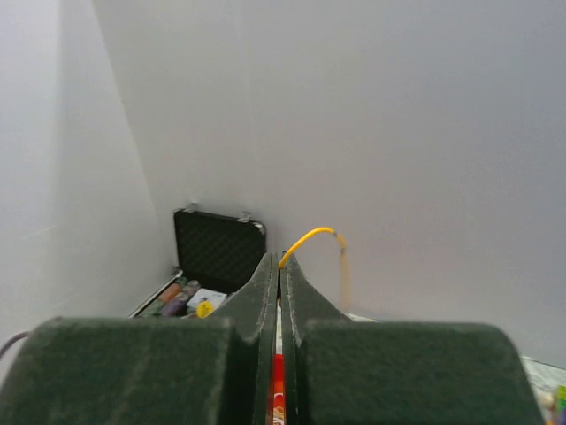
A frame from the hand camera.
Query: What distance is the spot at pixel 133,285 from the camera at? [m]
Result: I'd estimate 1.050 m.
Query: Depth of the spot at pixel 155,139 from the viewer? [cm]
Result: Its depth is about 95.3 cm.
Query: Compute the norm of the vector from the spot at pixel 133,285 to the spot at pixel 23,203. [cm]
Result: About 40.7 cm apart.
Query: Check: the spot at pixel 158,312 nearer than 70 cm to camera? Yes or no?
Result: no
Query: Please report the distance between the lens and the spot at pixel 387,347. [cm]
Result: 3.3 cm, roughly.
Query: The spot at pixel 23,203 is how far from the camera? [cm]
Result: Around 73.7 cm.
